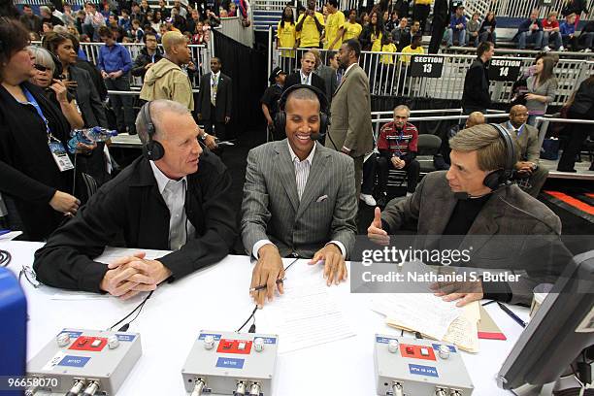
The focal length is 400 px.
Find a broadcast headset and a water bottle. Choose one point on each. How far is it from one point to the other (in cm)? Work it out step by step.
Broadcast headset: pixel (321, 111), depth: about 166.4 cm
Water bottle: pixel (88, 137), depth: about 182.4 cm
Difference in the image plane: about 105.6 cm
Depth difference = 182.4 - 166.4 = 16.0 cm
Distance = sqrt(difference in the image plane^2 + depth difference^2) = sqrt(105.6^2 + 16.0^2) = 106.8 cm
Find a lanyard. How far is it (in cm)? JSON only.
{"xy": [39, 112], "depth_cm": 162.4}
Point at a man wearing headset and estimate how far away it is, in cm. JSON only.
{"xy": [297, 197], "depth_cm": 154.4}
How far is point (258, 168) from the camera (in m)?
1.56
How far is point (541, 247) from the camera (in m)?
1.30
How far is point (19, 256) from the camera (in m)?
1.30
